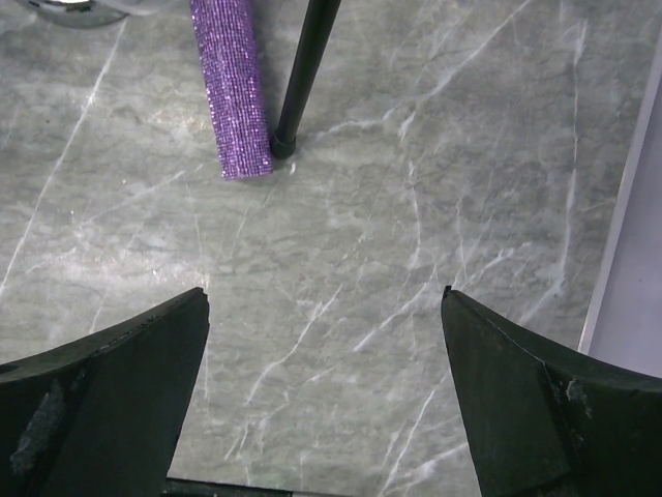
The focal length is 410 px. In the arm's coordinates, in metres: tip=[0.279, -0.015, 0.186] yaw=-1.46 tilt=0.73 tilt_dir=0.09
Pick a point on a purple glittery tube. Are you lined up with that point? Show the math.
Purple glittery tube: pixel (232, 88)
Going straight down, the gripper lands at: (329, 238)
Offset right in the picture: about -0.063 m
Offset up in the picture: about 0.105 m
Picture right, in the arm's axes = (cos(yaw), sin(yaw)) = (cos(-1.46), sin(-1.46)) = (0.111, -0.994)
Picture up, in the arm's axes = (-sin(yaw), cos(yaw)) = (0.994, 0.111)
Move = offset right * picture right + offset up * picture up = -0.063 * (0.111, -0.994) + 0.105 * (0.994, 0.111) = (0.097, 0.074) m
Goal = tip + move = (0.279, -0.015) + (0.097, 0.074) = (0.376, 0.059) m
Distance to move = sqrt(0.097^2 + 0.074^2) = 0.122 m
Lined up (within 0.02 m)? 0.122 >= 0.02, so no
